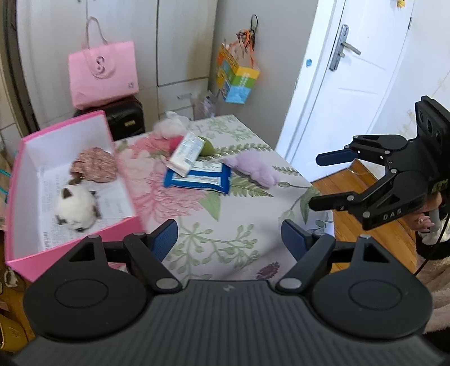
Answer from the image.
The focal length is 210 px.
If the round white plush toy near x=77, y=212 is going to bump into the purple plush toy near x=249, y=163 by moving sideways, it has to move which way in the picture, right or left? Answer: right
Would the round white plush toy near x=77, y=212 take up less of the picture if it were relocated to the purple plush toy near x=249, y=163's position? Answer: yes
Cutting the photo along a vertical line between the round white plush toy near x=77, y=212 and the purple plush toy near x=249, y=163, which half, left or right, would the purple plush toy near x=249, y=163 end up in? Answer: right
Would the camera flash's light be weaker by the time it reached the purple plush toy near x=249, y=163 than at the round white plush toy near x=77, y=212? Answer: yes
